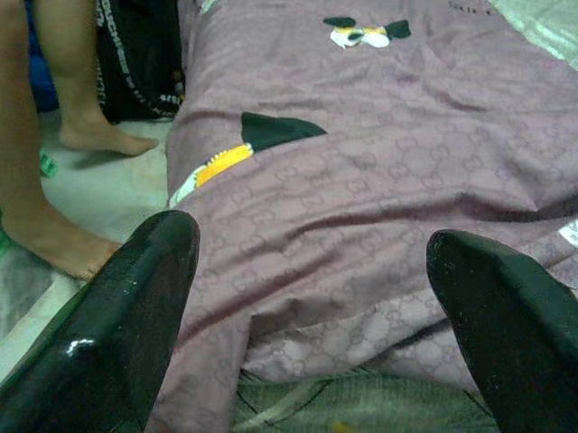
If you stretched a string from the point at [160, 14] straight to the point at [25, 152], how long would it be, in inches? 23.4
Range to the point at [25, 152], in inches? 21.8
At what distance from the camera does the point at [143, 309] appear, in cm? 6.5
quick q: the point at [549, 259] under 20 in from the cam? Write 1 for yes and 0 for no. 1
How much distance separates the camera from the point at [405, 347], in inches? 8.3
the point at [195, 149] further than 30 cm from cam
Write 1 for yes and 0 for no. 1
